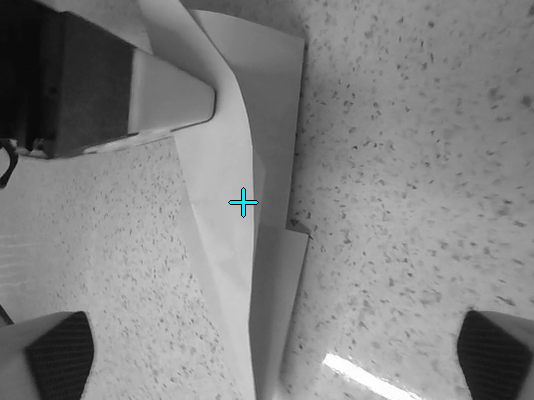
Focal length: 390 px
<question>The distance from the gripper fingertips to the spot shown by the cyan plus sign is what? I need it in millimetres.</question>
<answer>Estimated at 79 millimetres.</answer>
